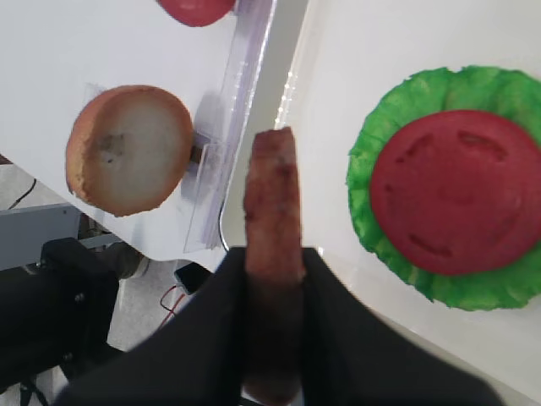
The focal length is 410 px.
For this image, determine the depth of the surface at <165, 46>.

~35.1 cm

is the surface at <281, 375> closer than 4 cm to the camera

No

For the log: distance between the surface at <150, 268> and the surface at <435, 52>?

~186.6 cm

